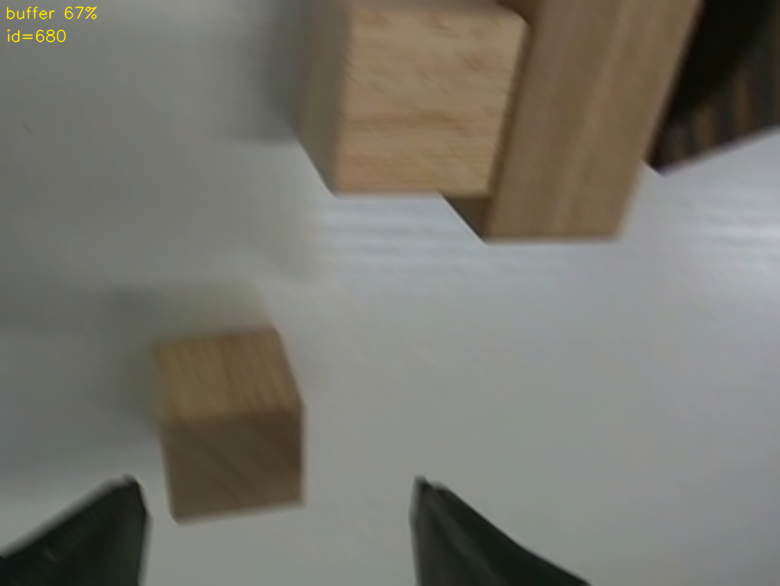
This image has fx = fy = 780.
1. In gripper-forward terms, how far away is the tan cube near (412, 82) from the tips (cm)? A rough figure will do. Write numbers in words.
four centimetres
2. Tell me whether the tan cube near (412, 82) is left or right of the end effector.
right
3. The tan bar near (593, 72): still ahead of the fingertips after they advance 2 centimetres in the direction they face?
yes
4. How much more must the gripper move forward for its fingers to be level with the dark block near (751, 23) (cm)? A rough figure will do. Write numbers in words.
five centimetres
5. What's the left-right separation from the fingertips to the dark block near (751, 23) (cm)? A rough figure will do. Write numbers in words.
right eight centimetres
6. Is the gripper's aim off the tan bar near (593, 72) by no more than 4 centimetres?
no
